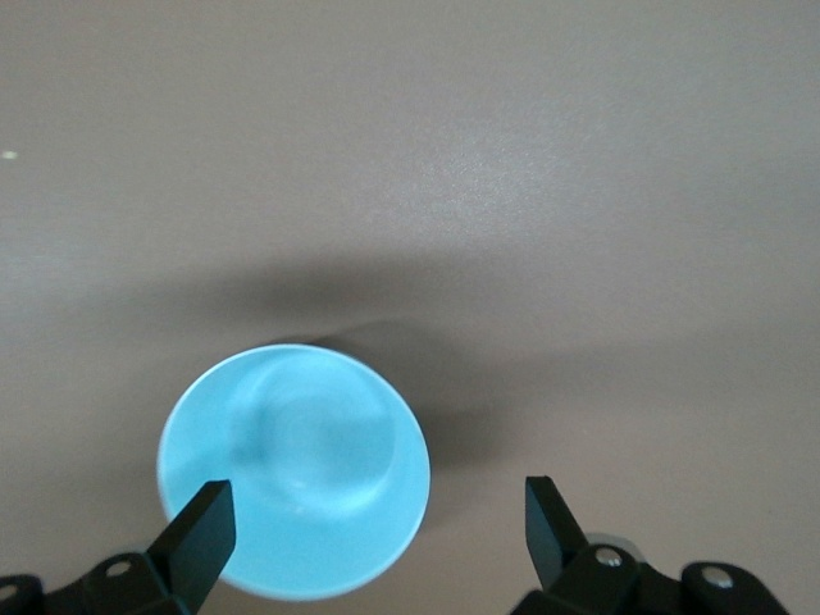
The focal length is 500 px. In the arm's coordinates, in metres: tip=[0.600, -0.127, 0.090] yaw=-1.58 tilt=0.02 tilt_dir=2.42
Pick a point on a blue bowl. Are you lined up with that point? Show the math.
Blue bowl: at (314, 441)
Going straight down, the gripper lands at: (392, 406)
Error right in the picture ≈ -0.044 m
Error up in the picture ≈ -0.023 m
Picture right, in the arm's axes = (cos(yaw), sin(yaw)) = (cos(-1.58), sin(-1.58)) = (-0.009, -1.000)
Picture up, in the arm's axes = (-sin(yaw), cos(yaw)) = (1.000, -0.009)
Move = error right · picture right + error up · picture up = -0.044 · (-0.009, -1.000) + (-0.023) · (1.000, -0.009) = (-0.023, 0.044) m
Target = tip + move = (0.600, -0.127) + (-0.023, 0.044) = (0.577, -0.083) m
Distance to move = √((-0.023)² + 0.044²) = 0.050 m
Lined up (within 0.02 m)? 0.050 ≥ 0.02, so no
